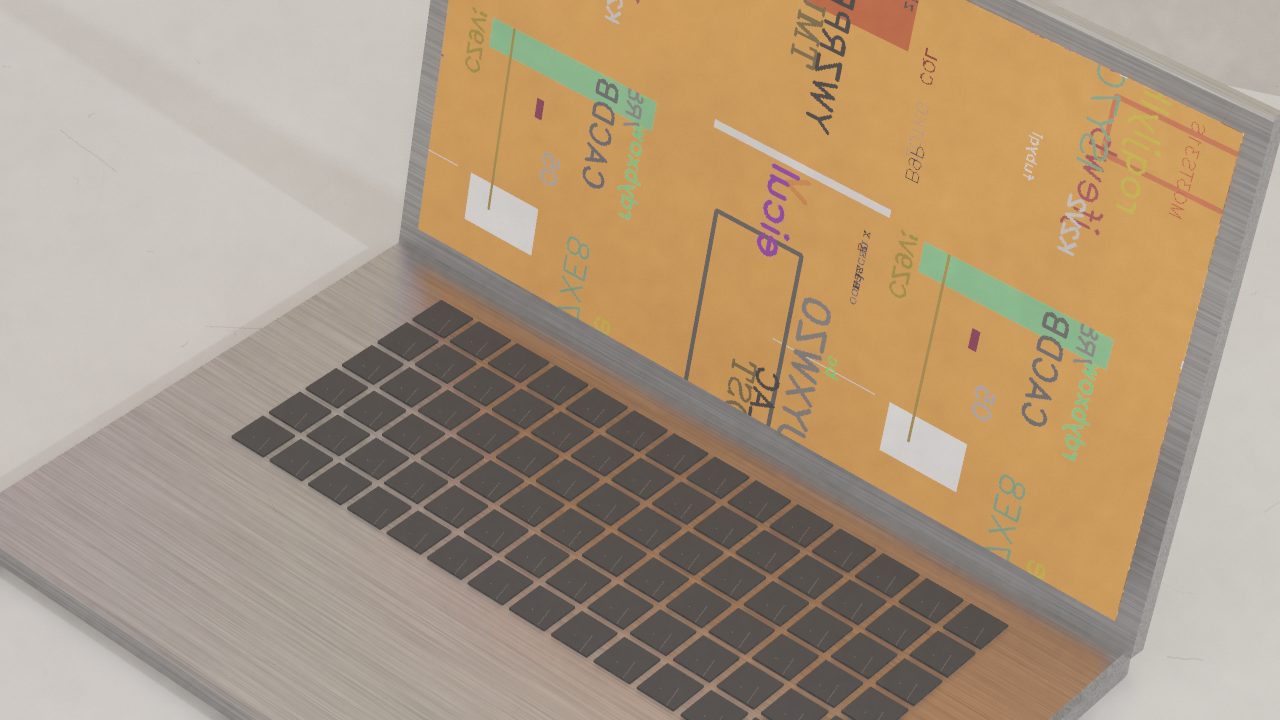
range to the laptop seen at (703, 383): 4 ft
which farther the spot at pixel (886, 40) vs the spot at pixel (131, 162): The spot at pixel (131, 162)
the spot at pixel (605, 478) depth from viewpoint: 4 ft
